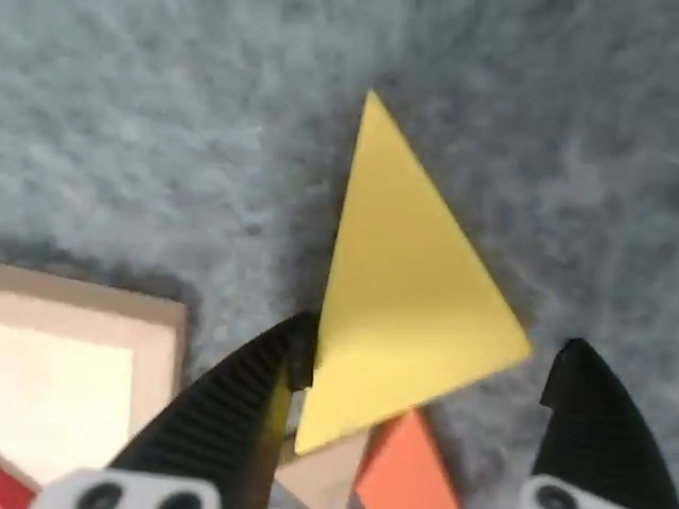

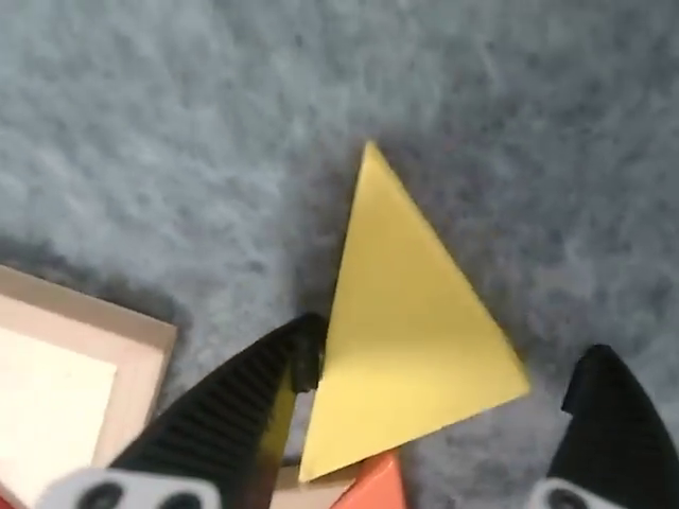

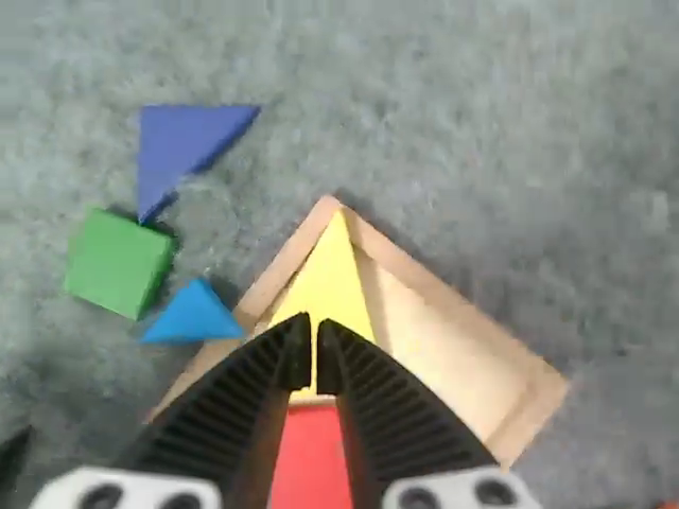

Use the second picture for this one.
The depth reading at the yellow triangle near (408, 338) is 10.4 centimetres.
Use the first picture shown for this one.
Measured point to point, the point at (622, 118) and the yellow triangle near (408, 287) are 5.2 centimetres apart.
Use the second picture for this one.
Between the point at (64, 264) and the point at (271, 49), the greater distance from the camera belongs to the point at (64, 264).
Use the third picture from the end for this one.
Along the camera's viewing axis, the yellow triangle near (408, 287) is 10.1 centimetres out.
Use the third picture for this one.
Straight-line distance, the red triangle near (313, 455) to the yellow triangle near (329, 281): 6.8 centimetres.
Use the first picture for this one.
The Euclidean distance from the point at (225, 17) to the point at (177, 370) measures 7.9 centimetres.
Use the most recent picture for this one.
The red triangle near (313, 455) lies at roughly 18.6 centimetres from the camera.
